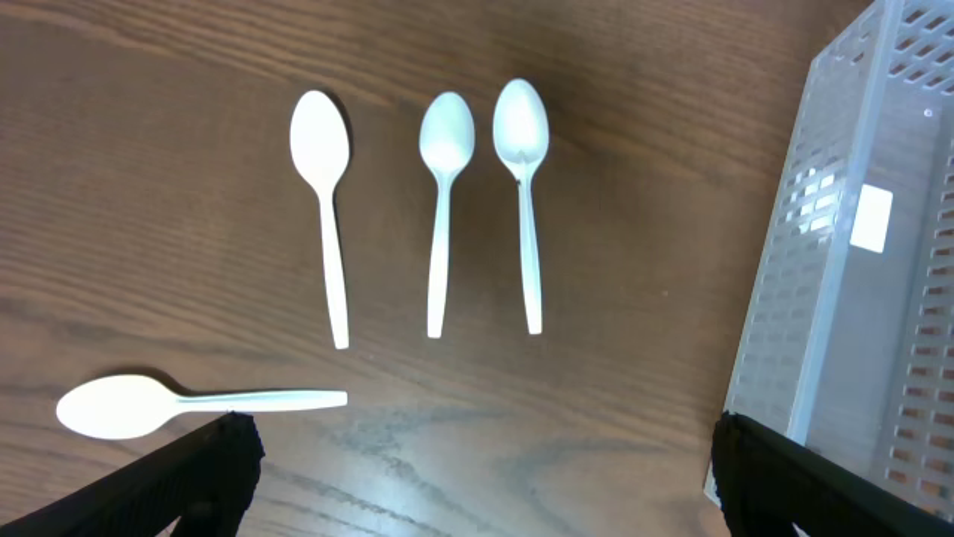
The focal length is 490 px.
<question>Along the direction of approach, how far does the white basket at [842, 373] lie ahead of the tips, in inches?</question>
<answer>7.3</answer>
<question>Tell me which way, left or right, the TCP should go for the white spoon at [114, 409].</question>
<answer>left</answer>
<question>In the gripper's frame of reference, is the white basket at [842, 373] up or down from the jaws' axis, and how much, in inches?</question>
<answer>5.1 down</answer>
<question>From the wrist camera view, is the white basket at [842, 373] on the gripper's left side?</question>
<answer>Nope.</answer>
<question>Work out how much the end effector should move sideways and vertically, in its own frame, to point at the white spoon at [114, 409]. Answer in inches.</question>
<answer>9.0 left, 5.4 down</answer>
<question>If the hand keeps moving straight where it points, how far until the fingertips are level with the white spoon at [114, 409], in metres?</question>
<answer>0.159</answer>
